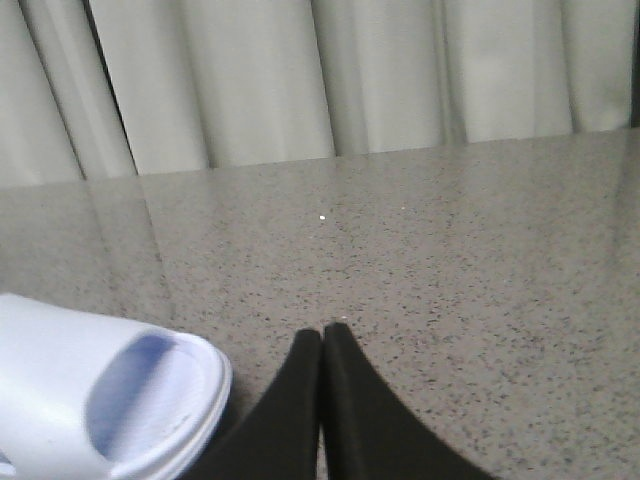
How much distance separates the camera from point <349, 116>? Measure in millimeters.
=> 618
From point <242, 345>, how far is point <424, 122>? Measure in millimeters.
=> 421
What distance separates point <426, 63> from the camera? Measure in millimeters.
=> 583
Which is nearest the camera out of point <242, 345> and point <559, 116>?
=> point <242, 345>
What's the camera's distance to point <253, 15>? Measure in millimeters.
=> 573
